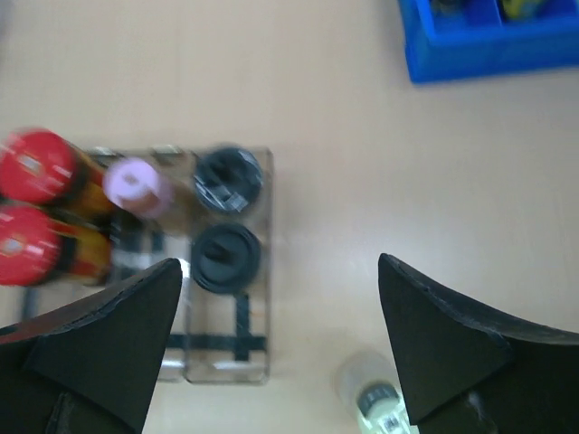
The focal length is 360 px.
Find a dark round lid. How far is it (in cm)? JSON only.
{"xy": [226, 255], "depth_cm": 29.4}
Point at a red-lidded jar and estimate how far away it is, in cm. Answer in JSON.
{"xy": [45, 172], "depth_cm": 29.1}
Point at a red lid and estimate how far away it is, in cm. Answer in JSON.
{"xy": [31, 246], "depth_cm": 27.8}
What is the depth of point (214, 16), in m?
0.48
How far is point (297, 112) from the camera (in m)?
0.44
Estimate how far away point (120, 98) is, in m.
0.46
